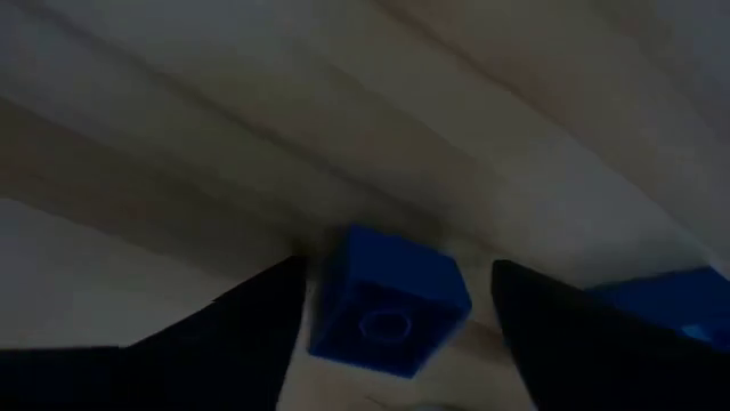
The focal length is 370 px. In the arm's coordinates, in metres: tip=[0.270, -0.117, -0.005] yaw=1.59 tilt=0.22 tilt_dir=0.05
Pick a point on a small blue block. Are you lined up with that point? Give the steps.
Small blue block: pixel (388, 299)
Where the gripper would land: (403, 271)
Offset right in the image ≈ -0.006 m
Offset up in the image ≈ 0.007 m (measured in the arm's xy plane; from this camera angle, the point appears below the landing spot)
Image right, in the arm's axes = (cos(yaw), sin(yaw)) = (cos(1.59), sin(1.59)) = (-0.019, 1.000)
Image up, in the arm's axes = (-sin(yaw), cos(yaw)) = (-1.000, -0.019)
Move = offset right × image right + offset up × image up = -0.006 × (-0.019, 1.000) + 0.007 × (-1.000, -0.019) = (-0.007, -0.006) m
Goal = tip + move = (0.270, -0.117) + (-0.007, -0.006) = (0.263, -0.123) m
Length of the move = √((-0.007)² + (-0.006)²) = 0.009 m
Lined up (within 0.02 m)? 0.009 < 0.02, so yes
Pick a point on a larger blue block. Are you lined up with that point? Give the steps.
Larger blue block: pixel (673, 303)
Where the gripper would land: (403, 271)
Offset right in the image ≈ 0.082 m
Offset up in the image ≈ -0.009 m
Image right, in the arm's axes = (cos(yaw), sin(yaw)) = (cos(1.59), sin(1.59)) = (-0.019, 1.000)
Image up, in the arm's axes = (-sin(yaw), cos(yaw)) = (-1.000, -0.019)
Move = offset right × image right + offset up × image up = 0.082 × (-0.019, 1.000) + (-0.009) × (-1.000, -0.019) = (0.007, 0.082) m
Goal = tip + move = (0.270, -0.117) + (0.007, 0.082) = (0.277, -0.035) m
Length of the move = √(0.007² + 0.082²) = 0.082 m
Lined up (within 0.02 m)? 0.082 ≥ 0.02, so no
